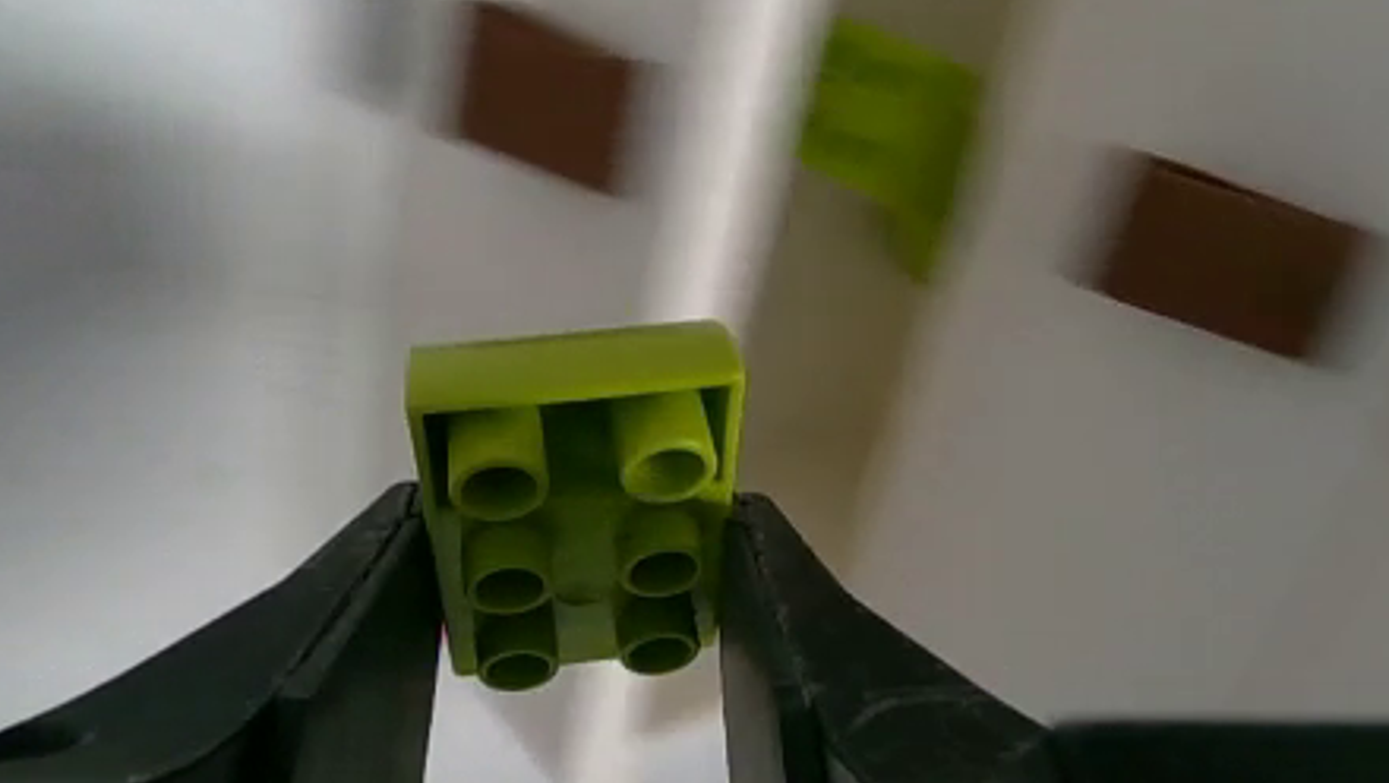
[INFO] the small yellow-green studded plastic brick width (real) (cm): 3.1
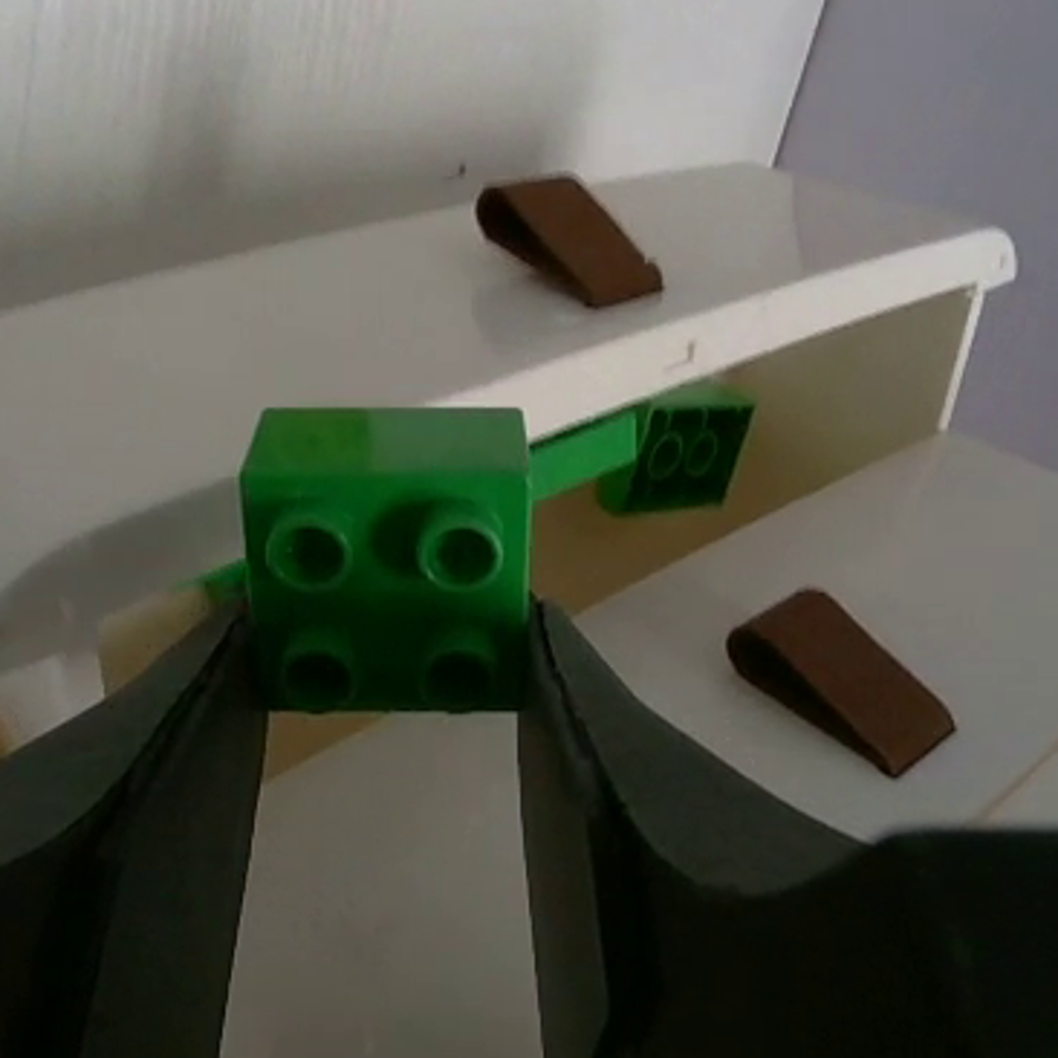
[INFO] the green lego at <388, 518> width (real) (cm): 3.3
